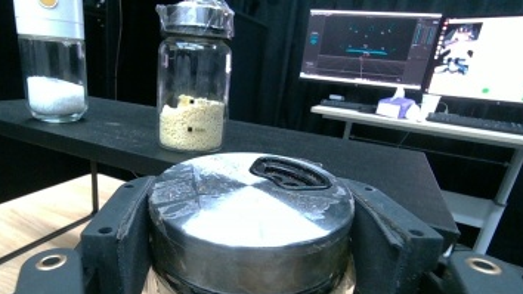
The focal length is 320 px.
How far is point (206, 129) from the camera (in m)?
0.253
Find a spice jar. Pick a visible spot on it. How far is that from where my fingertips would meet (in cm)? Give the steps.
Where the fingertips would meet: at (241, 195), depth: about 11.2 cm
Spice jar: at (253, 210), depth: about 7.6 cm
Forward = object depth - fingertip depth = 7.6 - 11.2 = -3.6 cm
Right of the fingertips: about 0.0 cm
Down from the fingertips: about 0.1 cm
Distance = sqrt(forward^2 + right^2 + down^2) = sqrt((-3.6)^2 + 0.0^2 + 0.1^2) = 3.6 cm
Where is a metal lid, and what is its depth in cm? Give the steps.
Position in the image: (198, 18)
Edge pixels: (160, 19), (232, 19)
Apparent span = 232 - 160 = 72 px
Real span: about 5.3 cm
Depth = focal length * real span / apparent span = 320 * 5.3 / 72 = 23.6 cm
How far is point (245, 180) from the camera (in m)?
0.090
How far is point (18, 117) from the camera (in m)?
0.339
